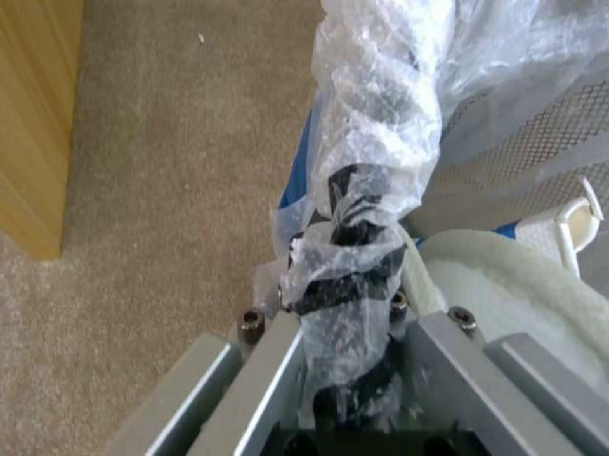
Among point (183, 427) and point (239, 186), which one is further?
point (239, 186)

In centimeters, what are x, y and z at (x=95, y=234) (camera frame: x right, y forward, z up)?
(-24.5, 36.2, -0.5)

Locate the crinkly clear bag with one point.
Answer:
(374, 145)

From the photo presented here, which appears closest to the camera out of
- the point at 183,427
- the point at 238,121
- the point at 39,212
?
the point at 183,427

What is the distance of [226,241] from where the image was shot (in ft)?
1.297

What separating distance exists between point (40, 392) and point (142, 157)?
0.747 feet

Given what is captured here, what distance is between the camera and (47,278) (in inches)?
13.13

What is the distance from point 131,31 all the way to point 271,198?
0.313m

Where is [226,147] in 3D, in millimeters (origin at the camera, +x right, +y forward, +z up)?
(-110, 448, 90)

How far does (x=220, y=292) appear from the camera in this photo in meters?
0.371

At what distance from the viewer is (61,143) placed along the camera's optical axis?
371 mm

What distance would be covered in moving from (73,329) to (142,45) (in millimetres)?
337

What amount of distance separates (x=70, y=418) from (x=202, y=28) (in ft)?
1.510

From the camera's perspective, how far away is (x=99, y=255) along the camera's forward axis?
35.5 cm

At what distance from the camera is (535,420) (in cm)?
6.1

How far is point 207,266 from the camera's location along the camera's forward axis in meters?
0.378

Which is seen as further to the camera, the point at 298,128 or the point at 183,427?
the point at 298,128

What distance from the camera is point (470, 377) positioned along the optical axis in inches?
2.80
